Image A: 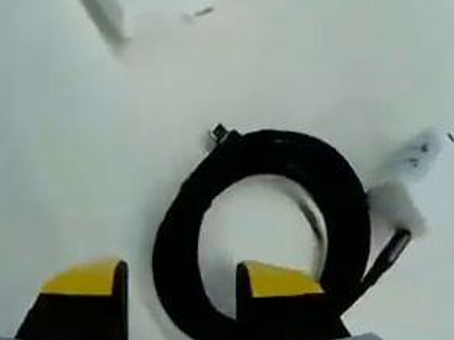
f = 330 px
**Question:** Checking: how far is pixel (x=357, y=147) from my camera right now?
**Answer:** roughly 17.3 cm

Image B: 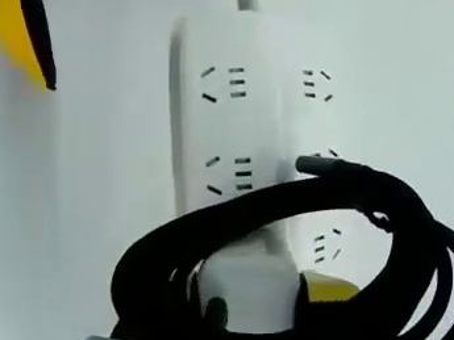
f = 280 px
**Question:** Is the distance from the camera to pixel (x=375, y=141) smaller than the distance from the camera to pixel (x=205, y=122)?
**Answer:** no

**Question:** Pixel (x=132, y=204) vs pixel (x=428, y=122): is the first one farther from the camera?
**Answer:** no

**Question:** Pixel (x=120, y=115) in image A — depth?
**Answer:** roughly 15.2 cm

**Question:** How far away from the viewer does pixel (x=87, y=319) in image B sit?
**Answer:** roughly 16.2 cm

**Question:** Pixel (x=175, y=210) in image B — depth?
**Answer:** roughly 16.6 cm

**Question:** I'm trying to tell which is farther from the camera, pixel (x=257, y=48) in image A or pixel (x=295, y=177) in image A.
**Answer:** pixel (x=257, y=48) in image A

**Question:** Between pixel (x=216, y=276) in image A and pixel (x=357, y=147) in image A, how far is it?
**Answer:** roughly 10.0 cm

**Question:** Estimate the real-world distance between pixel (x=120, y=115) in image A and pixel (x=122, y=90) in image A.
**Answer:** roughly 1.4 cm

